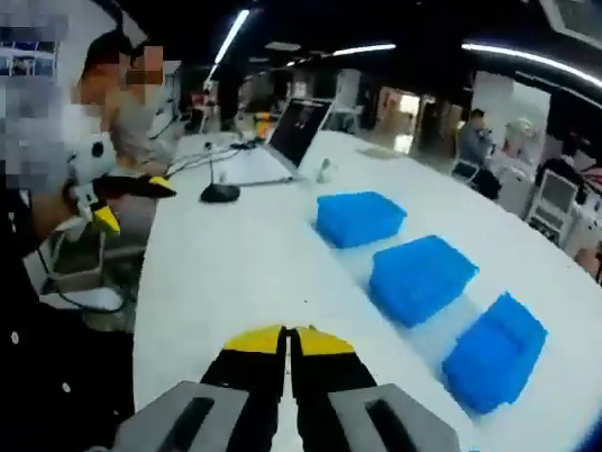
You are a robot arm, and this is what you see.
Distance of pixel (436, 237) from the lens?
Around 39 cm.
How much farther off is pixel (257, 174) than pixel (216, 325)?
Pixel (257, 174) is 45 cm farther back.
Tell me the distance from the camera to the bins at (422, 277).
Depth: 31 cm.
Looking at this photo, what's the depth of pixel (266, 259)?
That's 39 cm.
